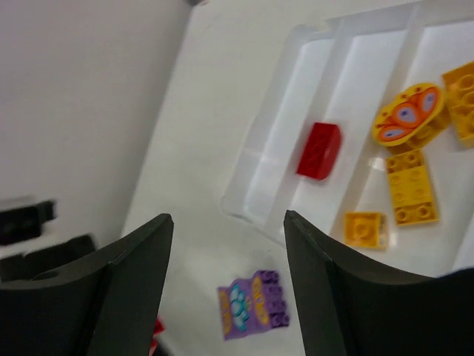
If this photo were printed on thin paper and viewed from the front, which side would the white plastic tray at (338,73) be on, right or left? Right.
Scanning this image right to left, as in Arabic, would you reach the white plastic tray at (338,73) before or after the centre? Before.
